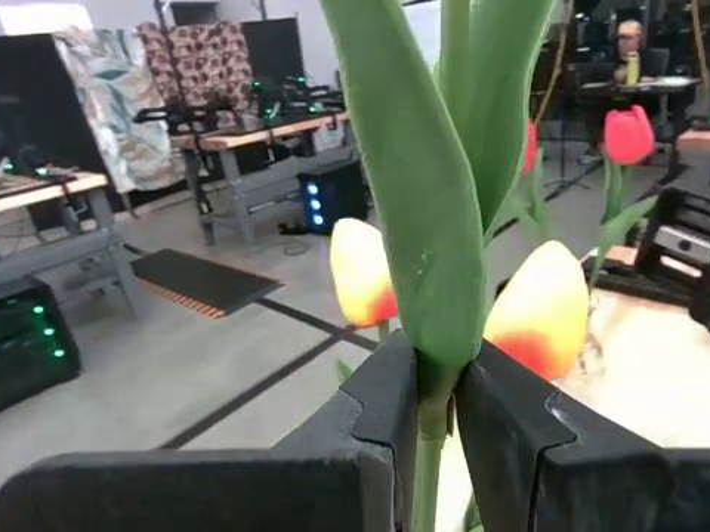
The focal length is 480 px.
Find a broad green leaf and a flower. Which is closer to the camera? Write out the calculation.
Broad green leaf: pixel (417, 169), depth ≈ 7.8 cm
Flower: pixel (627, 133), depth ≈ 38.5 cm
Compare the depths: 7.8 < 38.5
Closer: broad green leaf
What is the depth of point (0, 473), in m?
1.743
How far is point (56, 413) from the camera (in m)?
2.038
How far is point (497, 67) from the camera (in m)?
0.082
